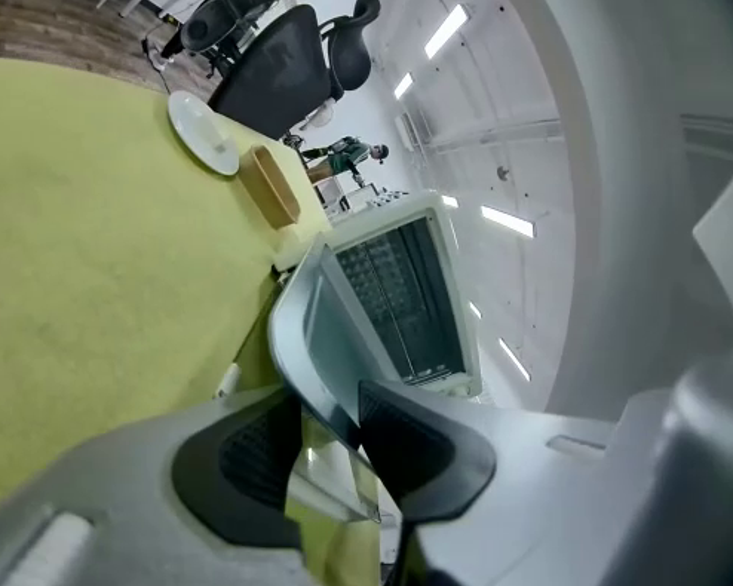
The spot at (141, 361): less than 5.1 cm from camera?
No
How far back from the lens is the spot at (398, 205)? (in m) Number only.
0.295
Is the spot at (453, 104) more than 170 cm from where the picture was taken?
Yes
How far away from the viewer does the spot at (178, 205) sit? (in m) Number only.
0.174
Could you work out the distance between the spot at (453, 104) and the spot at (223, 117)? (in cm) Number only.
450.9
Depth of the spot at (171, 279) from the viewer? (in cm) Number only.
14.8
